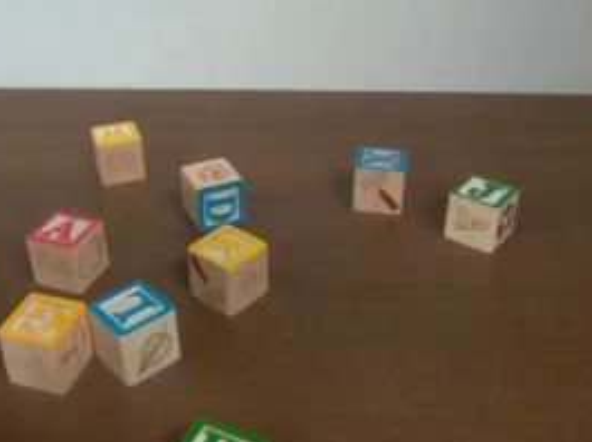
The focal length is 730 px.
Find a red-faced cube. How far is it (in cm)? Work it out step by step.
Pixel: (65, 239)
Opposite edges: (32, 258), (104, 245)
Size in the image = √((104 - 32)² + (258 - 245)²) = 73 px
Real size ≈ 3.9 cm
Depth = focal length · real size / size in the image = 730 · 3.9 / 73 = 39.0 cm
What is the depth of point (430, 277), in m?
0.399
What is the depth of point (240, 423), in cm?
31.3
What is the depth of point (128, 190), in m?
0.492
